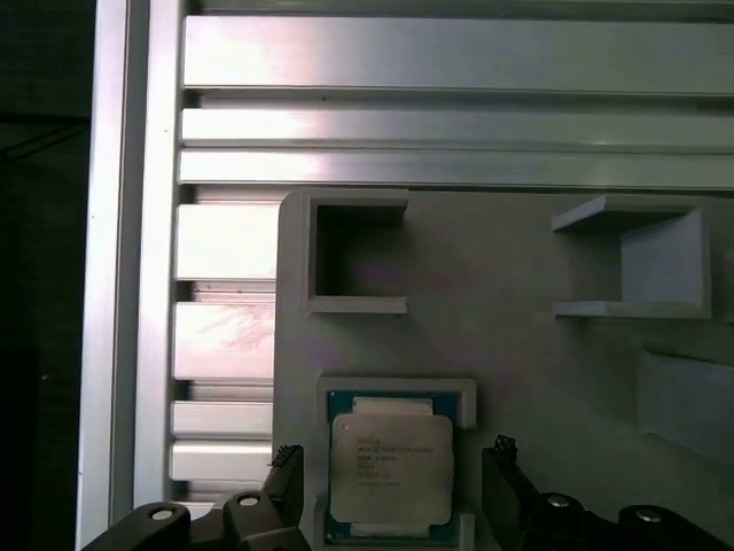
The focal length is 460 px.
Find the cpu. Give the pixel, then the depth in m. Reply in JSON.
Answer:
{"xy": [390, 466], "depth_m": 0.158}

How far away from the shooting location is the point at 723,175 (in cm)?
18.5

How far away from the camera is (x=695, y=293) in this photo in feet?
0.454

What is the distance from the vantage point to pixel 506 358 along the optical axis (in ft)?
0.576

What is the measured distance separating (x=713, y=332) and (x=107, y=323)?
24.1cm

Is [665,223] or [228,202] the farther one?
[228,202]

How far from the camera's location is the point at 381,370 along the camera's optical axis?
0.175m

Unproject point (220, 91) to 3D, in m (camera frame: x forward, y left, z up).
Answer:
(0.189, 0.061, 0.080)

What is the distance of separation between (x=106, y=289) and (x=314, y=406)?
97mm

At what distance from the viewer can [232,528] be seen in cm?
9.9

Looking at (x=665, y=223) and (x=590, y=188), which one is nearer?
(x=665, y=223)

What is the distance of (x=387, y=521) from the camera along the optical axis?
0.518 ft

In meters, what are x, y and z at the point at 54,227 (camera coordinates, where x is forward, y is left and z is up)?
(1.038, 0.718, 0.124)

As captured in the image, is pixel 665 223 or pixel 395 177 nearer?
pixel 665 223

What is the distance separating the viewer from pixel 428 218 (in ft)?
0.587

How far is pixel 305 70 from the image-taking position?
0.615 feet

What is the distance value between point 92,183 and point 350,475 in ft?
0.506

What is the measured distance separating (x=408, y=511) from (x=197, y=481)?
3.39 inches
